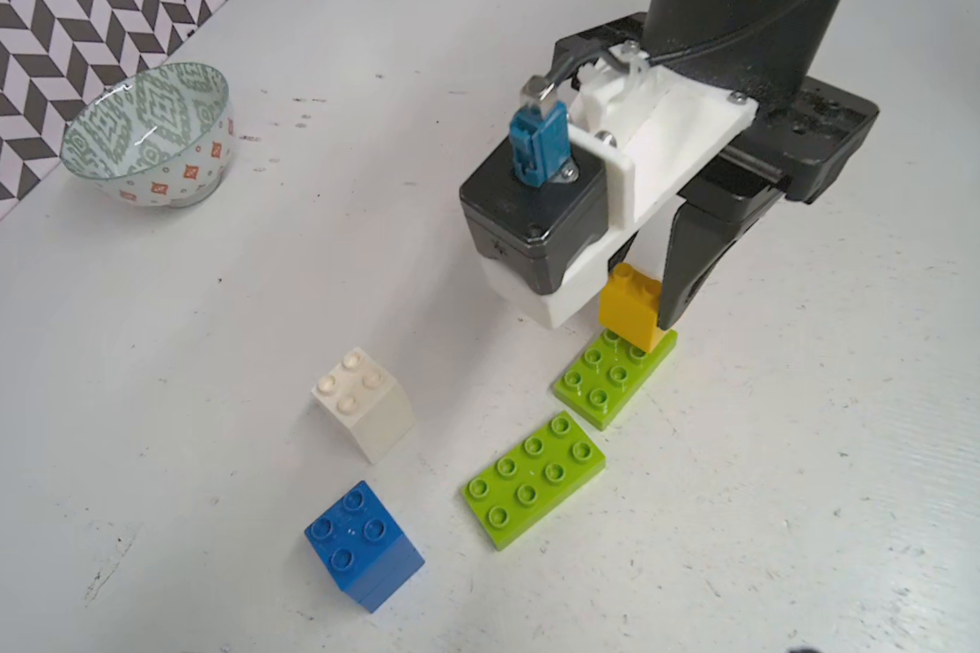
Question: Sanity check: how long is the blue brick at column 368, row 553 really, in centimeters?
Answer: 4.3 cm

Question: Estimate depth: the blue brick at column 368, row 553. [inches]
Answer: 9.2 in

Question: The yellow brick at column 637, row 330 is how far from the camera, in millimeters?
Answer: 283 mm

